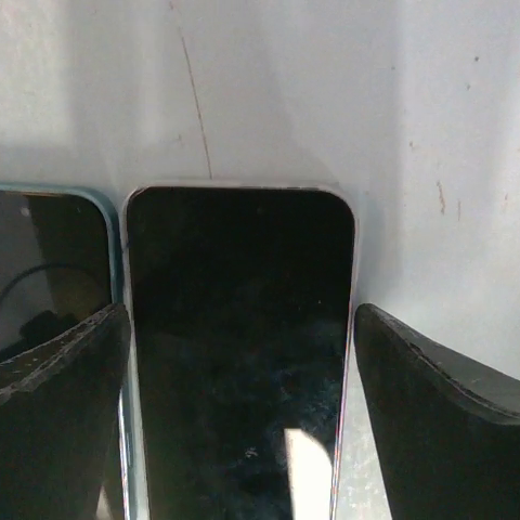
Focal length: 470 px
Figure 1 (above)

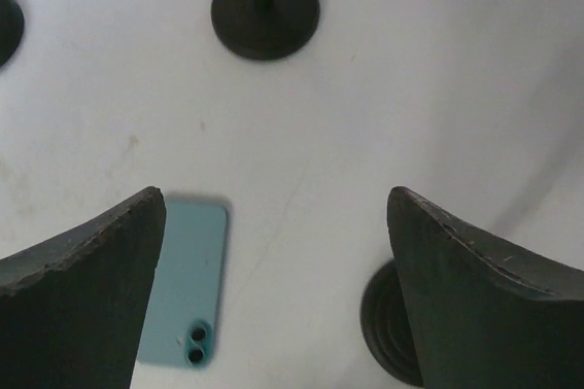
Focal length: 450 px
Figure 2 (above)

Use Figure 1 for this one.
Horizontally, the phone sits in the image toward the left.
